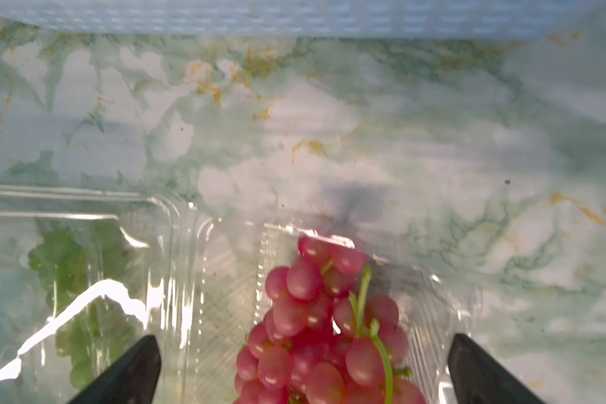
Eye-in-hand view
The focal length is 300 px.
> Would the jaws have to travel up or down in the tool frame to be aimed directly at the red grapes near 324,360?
down
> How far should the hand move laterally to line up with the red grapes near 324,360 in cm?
1.4 cm to the right
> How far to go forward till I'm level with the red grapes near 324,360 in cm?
3.4 cm
